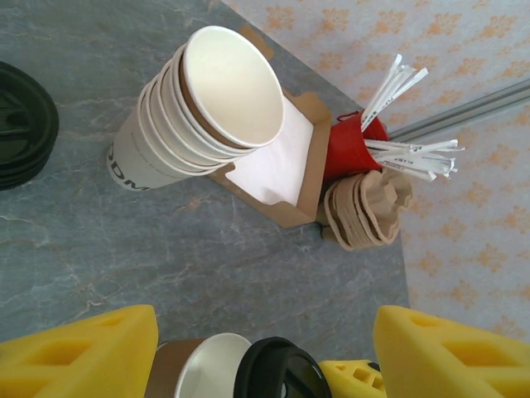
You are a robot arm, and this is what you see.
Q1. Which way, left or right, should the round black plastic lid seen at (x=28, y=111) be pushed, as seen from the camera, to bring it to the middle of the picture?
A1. Right.

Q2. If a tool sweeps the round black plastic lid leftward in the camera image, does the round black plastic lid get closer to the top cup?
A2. No.

